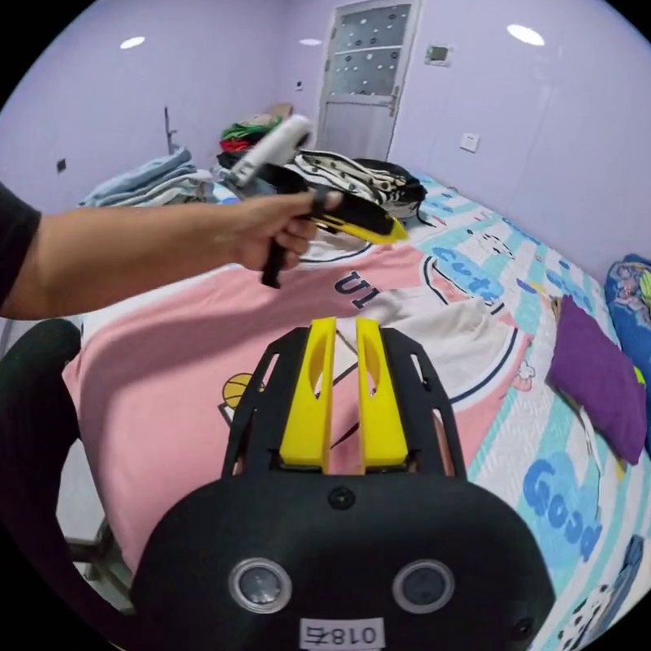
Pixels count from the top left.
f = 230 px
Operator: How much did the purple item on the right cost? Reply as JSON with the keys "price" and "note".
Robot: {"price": null, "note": "The photo doesn't show what it cost, so I can't tell."}
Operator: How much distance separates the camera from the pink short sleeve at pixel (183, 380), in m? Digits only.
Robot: 0.216
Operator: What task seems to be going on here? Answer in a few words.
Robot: Folding clothes with hand-held grippers
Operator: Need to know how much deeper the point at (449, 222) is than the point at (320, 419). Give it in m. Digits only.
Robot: 0.518
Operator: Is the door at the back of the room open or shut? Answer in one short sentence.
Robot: The door is shut.
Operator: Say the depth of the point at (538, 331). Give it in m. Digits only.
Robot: 0.306
